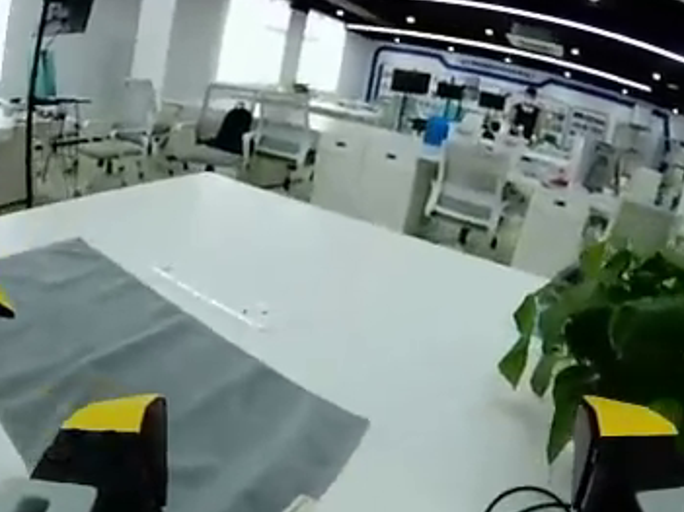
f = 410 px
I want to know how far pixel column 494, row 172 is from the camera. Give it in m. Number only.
2.59
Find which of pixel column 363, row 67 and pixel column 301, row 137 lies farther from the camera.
pixel column 363, row 67
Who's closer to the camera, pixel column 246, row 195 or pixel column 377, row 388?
pixel column 377, row 388
